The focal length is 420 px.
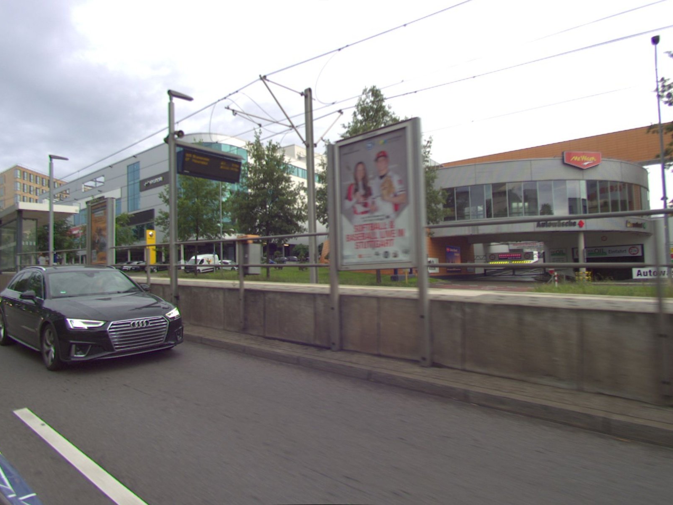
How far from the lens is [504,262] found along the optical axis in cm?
459

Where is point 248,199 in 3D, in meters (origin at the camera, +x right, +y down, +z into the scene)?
(-7.81, -4.53, 36.76)

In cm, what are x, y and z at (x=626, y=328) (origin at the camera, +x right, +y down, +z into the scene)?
(268, 69, 395)

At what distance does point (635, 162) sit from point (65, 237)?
9180 centimetres

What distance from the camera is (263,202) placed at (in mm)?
35716

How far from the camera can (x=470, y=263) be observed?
4833mm

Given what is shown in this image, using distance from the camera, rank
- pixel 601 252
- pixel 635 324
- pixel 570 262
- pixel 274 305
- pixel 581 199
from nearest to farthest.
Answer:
pixel 635 324, pixel 570 262, pixel 274 305, pixel 581 199, pixel 601 252

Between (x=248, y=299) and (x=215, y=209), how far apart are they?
4124cm

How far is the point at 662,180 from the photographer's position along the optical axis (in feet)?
66.8

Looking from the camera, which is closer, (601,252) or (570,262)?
(570,262)

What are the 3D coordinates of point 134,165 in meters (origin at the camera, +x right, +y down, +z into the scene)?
(-37.45, -15.60, 76.77)

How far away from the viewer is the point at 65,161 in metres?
15.0

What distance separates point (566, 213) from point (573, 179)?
4204 cm

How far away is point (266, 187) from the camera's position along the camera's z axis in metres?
38.0

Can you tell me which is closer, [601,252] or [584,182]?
[584,182]

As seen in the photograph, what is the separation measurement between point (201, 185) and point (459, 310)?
42418 millimetres

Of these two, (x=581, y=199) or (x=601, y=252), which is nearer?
(x=581, y=199)

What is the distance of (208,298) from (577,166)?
137 feet

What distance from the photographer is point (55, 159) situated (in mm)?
14756

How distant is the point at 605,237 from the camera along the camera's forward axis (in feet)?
172

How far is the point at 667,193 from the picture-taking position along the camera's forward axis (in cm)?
2032

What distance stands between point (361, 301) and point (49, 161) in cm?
1432

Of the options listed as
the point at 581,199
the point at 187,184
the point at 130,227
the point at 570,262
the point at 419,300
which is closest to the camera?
the point at 570,262
